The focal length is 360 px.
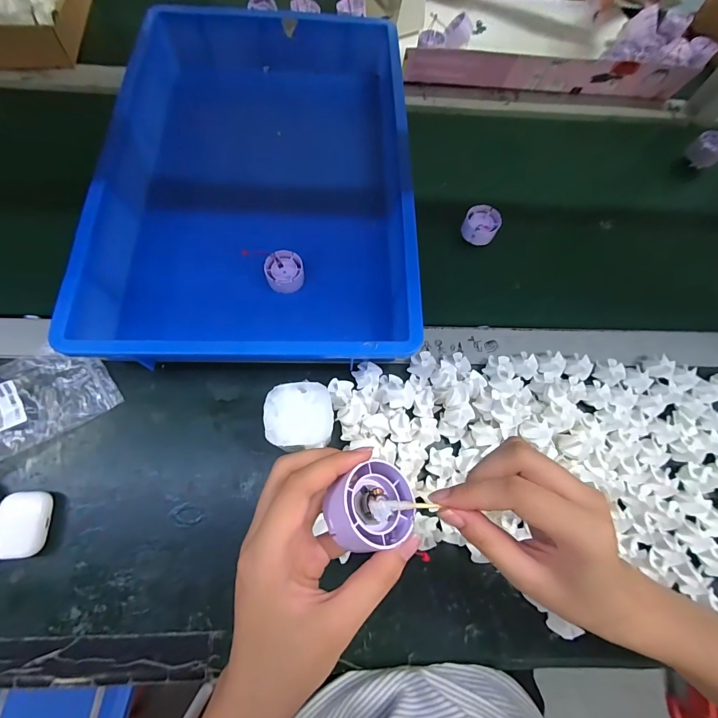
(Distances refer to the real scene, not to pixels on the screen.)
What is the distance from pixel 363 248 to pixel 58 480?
1.445ft

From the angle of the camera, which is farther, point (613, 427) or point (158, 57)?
point (158, 57)

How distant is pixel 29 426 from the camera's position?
0.386 metres

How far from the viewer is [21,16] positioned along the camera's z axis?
55.6 centimetres

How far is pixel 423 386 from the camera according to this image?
0.414m

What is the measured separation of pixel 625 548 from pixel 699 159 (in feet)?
2.039

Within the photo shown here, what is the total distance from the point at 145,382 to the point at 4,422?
0.140 metres

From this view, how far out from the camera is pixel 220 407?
409mm

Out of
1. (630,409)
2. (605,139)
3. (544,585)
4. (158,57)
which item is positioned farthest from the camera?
(605,139)

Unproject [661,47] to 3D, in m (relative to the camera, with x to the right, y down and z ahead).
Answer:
(0.534, -0.550, 0.637)

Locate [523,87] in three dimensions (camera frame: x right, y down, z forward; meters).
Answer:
(0.280, -0.462, 0.613)

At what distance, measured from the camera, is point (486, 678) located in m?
0.433

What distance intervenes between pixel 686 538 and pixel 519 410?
0.702ft

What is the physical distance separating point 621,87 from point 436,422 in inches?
26.69

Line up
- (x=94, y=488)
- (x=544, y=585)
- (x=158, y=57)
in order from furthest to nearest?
(x=158, y=57) → (x=94, y=488) → (x=544, y=585)

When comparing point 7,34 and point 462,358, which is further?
point 7,34

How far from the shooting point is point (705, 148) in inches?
22.38

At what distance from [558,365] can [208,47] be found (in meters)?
0.696

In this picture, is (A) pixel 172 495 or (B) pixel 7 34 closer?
(A) pixel 172 495

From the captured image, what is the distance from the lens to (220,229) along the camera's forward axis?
493 millimetres

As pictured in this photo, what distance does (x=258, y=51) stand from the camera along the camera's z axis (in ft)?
1.888

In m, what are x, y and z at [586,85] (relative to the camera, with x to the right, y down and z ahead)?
(0.389, -0.467, 0.617)

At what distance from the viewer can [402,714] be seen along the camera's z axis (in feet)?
1.232
